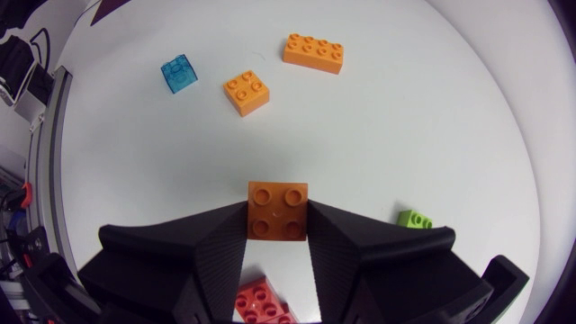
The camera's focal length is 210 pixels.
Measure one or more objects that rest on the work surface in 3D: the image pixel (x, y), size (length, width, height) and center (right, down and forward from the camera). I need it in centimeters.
blue translucent toy brick: [178, 73], [3.4, 3.0, 2.0], [-11.6, -9.3, 18.3] cm

